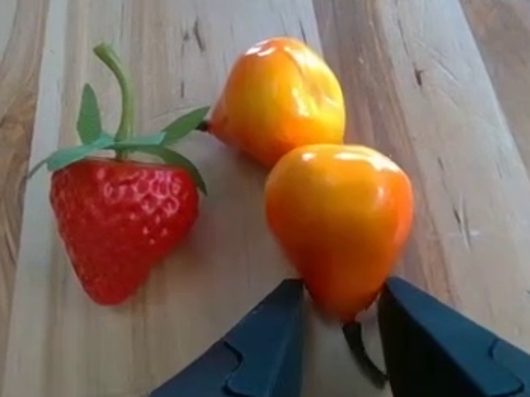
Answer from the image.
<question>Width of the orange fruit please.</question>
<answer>3.1 cm.</answer>
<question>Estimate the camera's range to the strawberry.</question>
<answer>9.9 cm.</answer>
